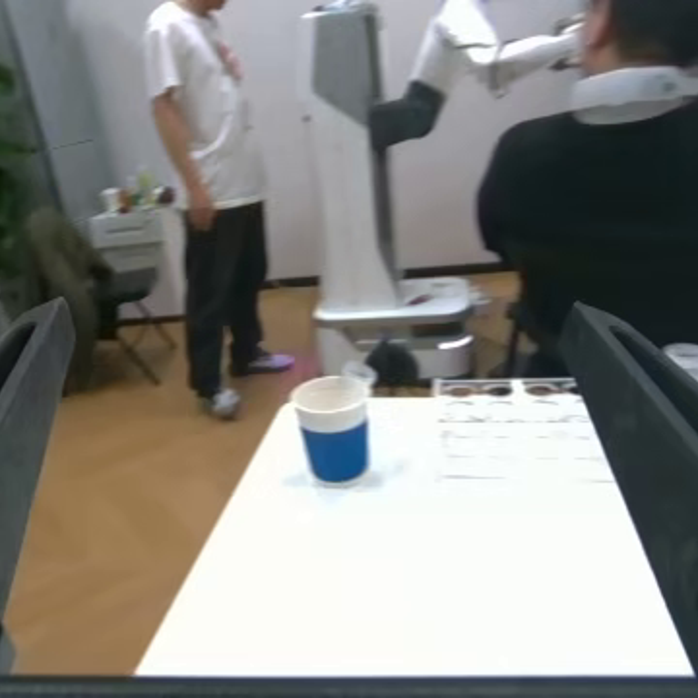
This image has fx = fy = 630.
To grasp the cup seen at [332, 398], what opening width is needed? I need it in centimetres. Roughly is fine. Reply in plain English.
The estimated width of the cup seen at [332, 398] is 6 centimetres.

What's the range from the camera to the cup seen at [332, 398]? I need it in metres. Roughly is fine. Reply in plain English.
The distance between the lens and the cup seen at [332, 398] is 0.63 metres.

